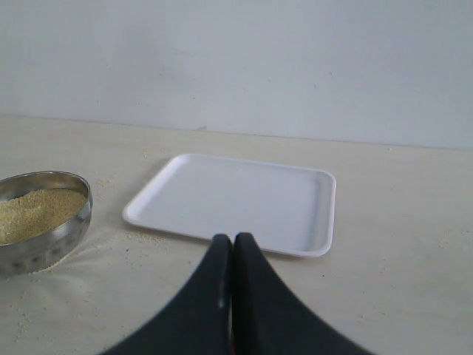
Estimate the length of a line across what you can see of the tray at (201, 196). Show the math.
Actual size ≈ 26.6 cm
Opposite edges: (142, 189), (333, 216)
Size in the image = √((333 − 142)² + (216 − 189)²) = 193 px
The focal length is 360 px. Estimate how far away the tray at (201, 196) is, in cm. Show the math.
Depth = focal length × actual size / size in the image = 360 × 26.6 / 193 = 49.6 cm
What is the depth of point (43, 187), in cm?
45.1
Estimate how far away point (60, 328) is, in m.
0.335
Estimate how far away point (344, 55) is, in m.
0.598
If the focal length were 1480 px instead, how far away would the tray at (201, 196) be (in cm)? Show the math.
Depth = focal length × actual size / size in the image = 1480 × 26.6 / 193 = 204.0 cm
